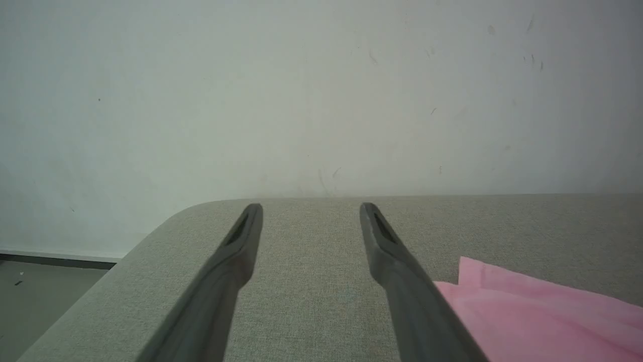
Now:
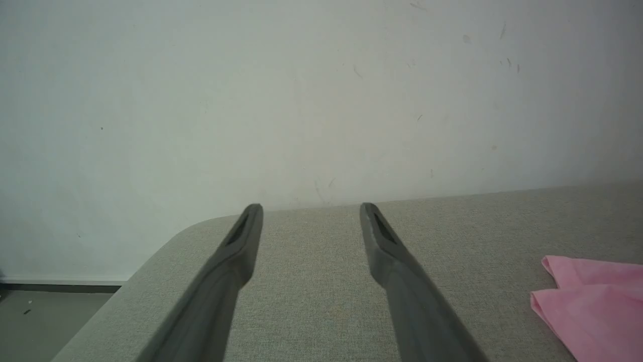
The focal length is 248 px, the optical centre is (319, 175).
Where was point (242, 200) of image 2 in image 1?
[242, 184]
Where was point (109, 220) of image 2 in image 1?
[104, 197]
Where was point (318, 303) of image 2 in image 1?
[320, 300]
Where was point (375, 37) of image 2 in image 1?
[394, 22]
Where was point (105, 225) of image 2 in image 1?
[100, 202]
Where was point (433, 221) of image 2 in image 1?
[442, 221]
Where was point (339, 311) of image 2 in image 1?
[342, 310]
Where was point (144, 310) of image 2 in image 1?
[136, 294]
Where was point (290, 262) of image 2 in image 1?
[291, 254]
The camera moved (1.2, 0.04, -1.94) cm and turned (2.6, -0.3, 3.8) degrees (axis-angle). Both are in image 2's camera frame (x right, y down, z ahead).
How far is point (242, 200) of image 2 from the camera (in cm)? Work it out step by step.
In image 1: (242, 184)
Lens distortion: small
Corrected for the turn = (242, 184) rotated by (-2.6, 0.3, -3.8) degrees = (244, 200)
Disparity in x = 244 − 242 = 2 px, too small to triangulate
Depth ≈ 65.9 cm
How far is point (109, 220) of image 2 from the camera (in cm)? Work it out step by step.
In image 1: (104, 197)
Lens distortion: small
Corrected for the turn = (104, 197) rotated by (-2.6, 0.3, -3.8) degrees = (107, 222)
Disparity in x = 107 − 109 = -2 px, too small to triangulate
Depth ≈ 76.4 cm
